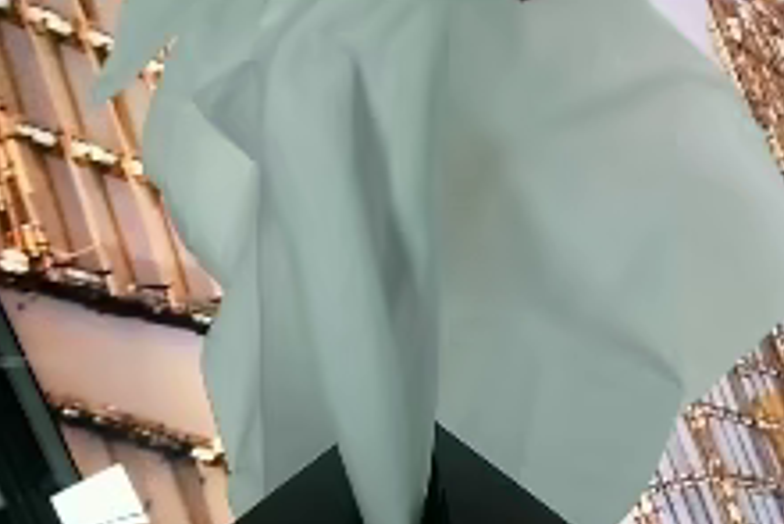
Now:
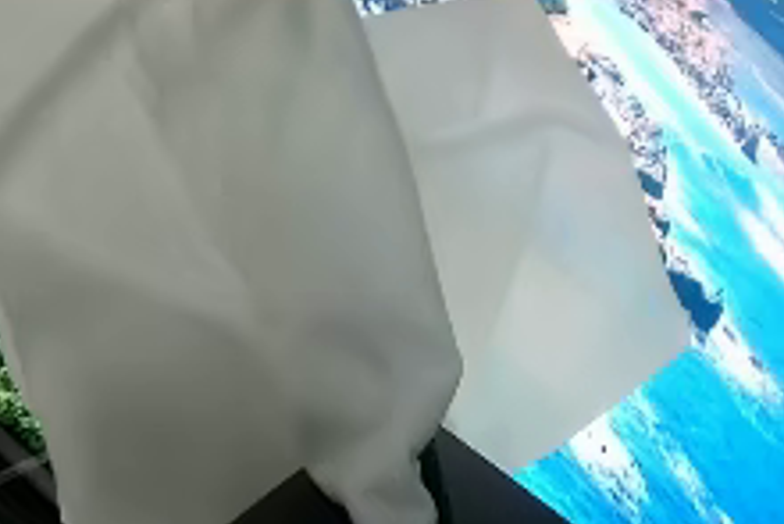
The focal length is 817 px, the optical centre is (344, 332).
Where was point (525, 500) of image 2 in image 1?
on the gripper
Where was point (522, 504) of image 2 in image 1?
on the gripper
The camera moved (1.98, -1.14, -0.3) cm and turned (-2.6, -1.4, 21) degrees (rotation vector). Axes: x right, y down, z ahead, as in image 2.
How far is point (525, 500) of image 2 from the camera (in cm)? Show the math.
Same point in image 1: it moves with the camera, so can't triangulate
Depth by eye ≈ 13.0 cm
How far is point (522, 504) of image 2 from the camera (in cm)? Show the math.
Same point in image 1: it moves with the camera, so can't triangulate
Depth by eye ≈ 12.8 cm
